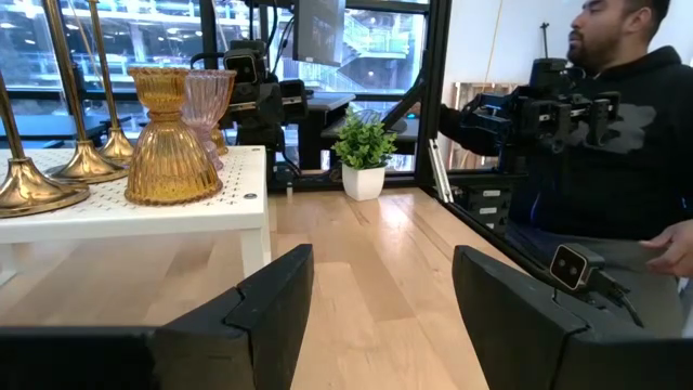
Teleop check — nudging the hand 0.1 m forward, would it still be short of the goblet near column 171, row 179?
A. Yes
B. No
A
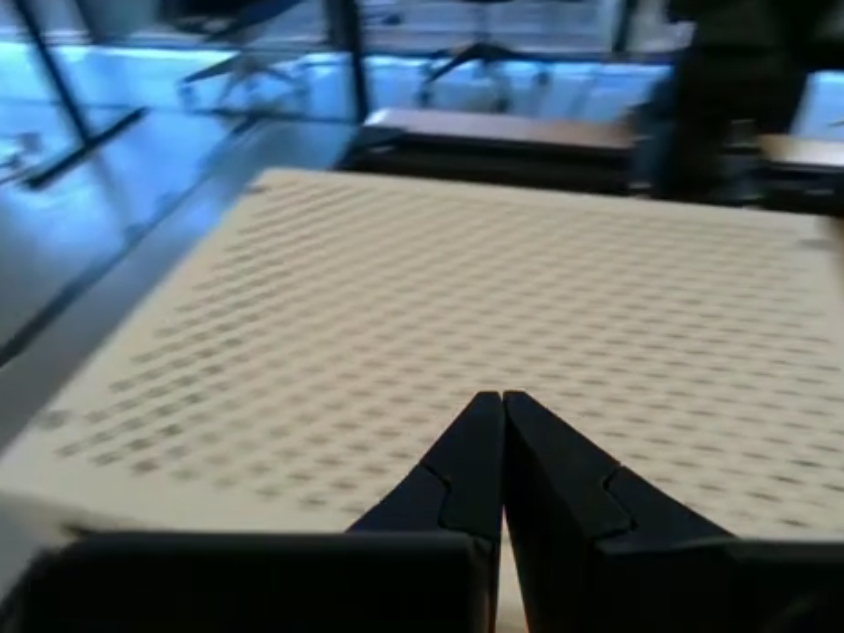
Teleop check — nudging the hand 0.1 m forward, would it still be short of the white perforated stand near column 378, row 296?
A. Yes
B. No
A
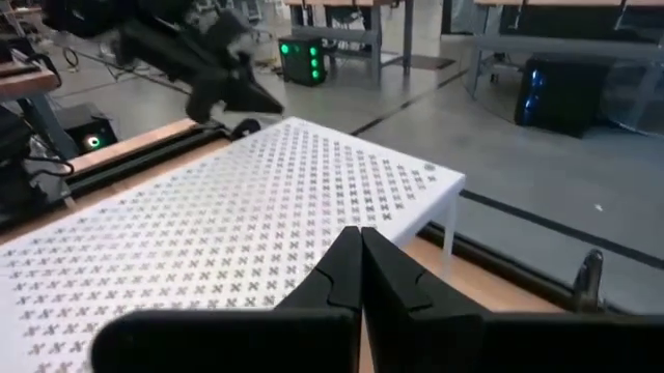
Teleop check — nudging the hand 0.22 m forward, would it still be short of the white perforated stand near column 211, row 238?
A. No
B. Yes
A
